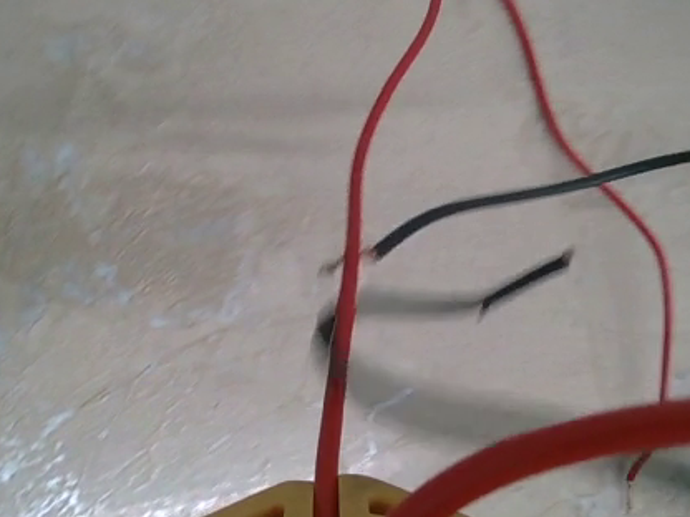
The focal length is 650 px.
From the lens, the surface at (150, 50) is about 0.179 m away.
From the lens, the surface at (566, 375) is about 0.264 m away.
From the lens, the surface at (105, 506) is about 0.176 m away.
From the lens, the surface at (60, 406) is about 0.170 m away.
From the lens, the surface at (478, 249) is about 0.239 m away.
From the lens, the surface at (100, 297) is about 0.174 m away.
